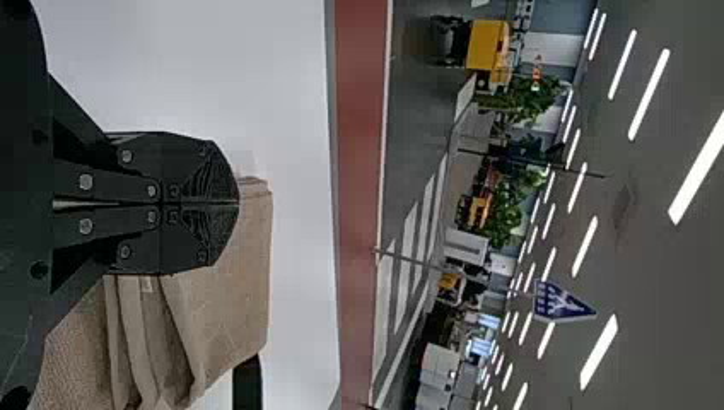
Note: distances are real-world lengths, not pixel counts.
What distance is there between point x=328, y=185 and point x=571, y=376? ~6.17 m
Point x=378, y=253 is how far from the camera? ~3.99 m
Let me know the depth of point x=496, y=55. ~4.28 m
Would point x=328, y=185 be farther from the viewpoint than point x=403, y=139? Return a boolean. false
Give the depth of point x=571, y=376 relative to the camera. ~5.30 m
